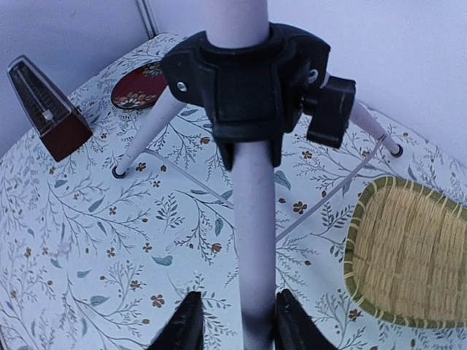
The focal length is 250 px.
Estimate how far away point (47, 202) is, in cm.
34.6
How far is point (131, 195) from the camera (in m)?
0.33
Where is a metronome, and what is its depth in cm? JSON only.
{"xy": [60, 125], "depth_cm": 36.2}
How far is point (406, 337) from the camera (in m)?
0.18
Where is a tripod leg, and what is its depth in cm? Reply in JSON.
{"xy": [252, 170], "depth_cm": 6.5}
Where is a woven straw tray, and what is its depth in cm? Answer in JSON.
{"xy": [406, 258], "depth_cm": 22.9}
